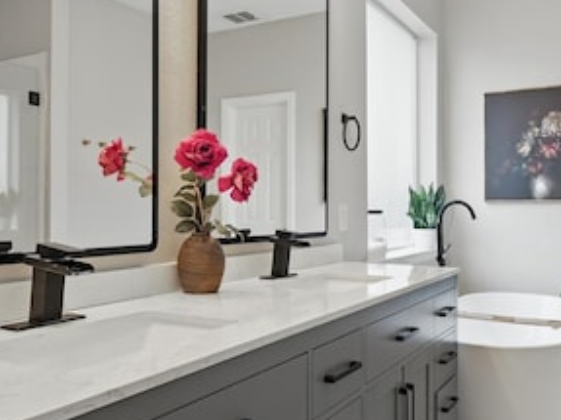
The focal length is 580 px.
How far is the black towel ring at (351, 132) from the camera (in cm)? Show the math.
Opposite edges: (350, 114), (353, 151)
Physical size ≈ 17.5 cm
Apparent size = √((353 - 350)² + (151 - 114)²) = 37 px
Distance from the camera = focal length · physical size / apparent size = 580 · 17.5 / 37 = 274.3 cm
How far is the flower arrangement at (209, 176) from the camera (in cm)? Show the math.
Opposite edges: (206, 129), (206, 235)
Physical size ≈ 30.0 cm
Apparent size = 235 - 129 = 106 px
Distance from the camera = focal length · physical size / apparent size = 580 · 30.0 / 106 = 164.2 cm
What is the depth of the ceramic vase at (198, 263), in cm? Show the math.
Opposite edges: (200, 232), (200, 294)
Physical size ≈ 17.4 cm
Apparent size = 294 - 232 = 62 px
Distance from the camera = focal length · physical size / apparent size = 580 · 17.4 / 62 = 162.8 cm
